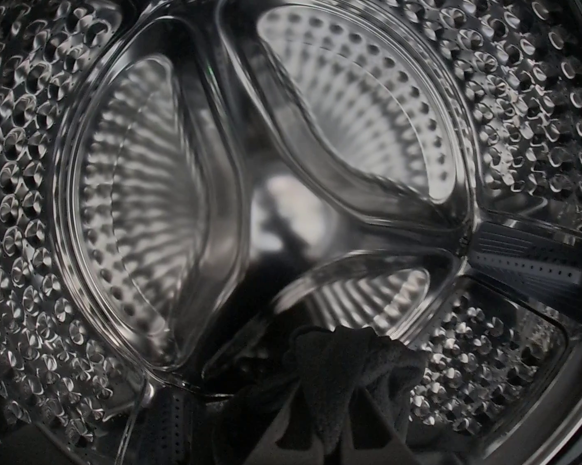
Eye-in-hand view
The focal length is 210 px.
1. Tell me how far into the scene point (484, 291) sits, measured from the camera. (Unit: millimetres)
208mm
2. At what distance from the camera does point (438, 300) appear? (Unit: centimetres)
26.0cm
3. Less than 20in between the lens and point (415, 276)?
Yes
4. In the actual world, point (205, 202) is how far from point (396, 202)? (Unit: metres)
0.190m
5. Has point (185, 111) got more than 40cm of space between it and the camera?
No
